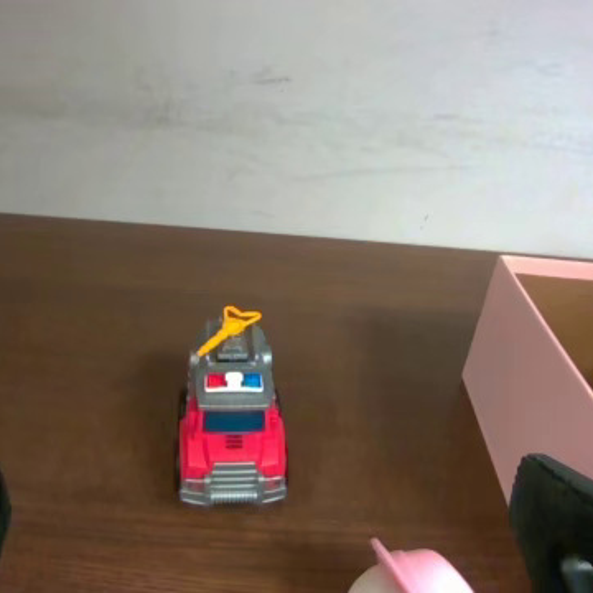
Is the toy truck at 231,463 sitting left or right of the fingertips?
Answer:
The answer is left.
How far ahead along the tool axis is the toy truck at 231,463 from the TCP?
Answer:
Around 0.141 m to go.
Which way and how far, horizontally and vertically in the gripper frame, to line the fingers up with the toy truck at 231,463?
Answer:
The gripper should go 0.017 m to the left and 0.127 m down.
